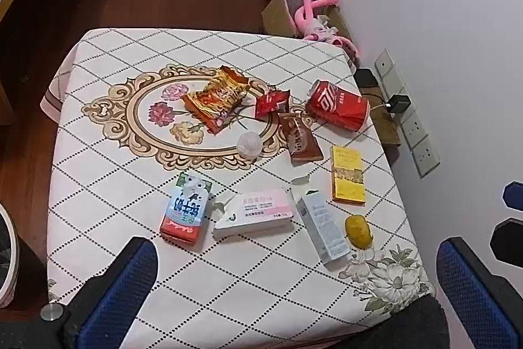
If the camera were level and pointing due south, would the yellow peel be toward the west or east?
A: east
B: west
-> B
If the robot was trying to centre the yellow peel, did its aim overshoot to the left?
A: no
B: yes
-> B
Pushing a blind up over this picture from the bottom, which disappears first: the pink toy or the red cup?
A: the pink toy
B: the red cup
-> B
